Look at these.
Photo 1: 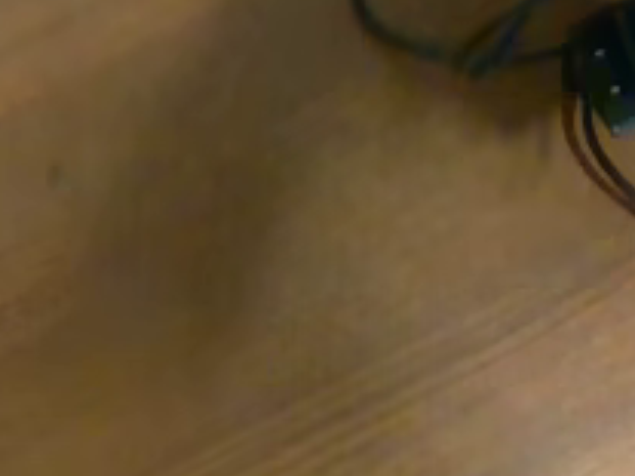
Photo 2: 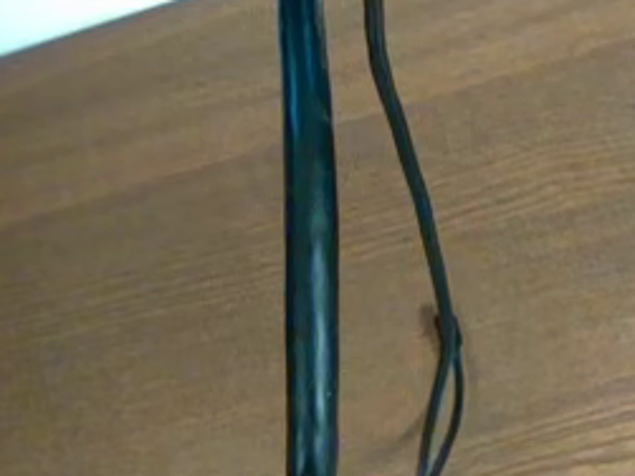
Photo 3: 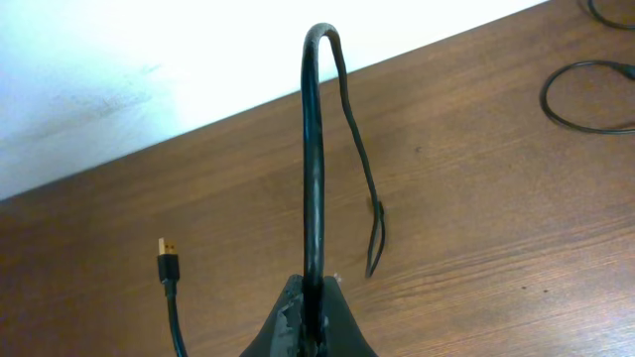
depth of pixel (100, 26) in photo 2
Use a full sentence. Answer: From where the picture was taken, pixel (100, 26) in photo 2 is about 0.665m away.
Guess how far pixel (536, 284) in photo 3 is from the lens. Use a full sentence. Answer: The estimated depth of pixel (536, 284) in photo 3 from the camera is 0.442m.
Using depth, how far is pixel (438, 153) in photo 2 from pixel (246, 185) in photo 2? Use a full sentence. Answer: Between pixel (438, 153) in photo 2 and pixel (246, 185) in photo 2, the distance is 0.139m.
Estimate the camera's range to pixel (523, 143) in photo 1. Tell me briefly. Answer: Pixel (523, 143) in photo 1 is at a depth of 0.629m.
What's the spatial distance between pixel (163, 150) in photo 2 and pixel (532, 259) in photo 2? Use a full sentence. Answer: The vector from pixel (163, 150) in photo 2 to pixel (532, 259) in photo 2 has a length of 0.279m.
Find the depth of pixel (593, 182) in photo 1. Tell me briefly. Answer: Pixel (593, 182) in photo 1 lies at roughly 0.626m from the camera.
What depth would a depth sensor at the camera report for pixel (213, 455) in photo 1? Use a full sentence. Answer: The range from the camera to pixel (213, 455) in photo 1 is 0.528m.
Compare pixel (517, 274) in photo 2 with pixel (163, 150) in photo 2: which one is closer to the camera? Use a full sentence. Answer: Between pixel (517, 274) in photo 2 and pixel (163, 150) in photo 2, the one closer to the camera is pixel (517, 274) in photo 2.
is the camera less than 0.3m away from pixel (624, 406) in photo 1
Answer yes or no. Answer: no
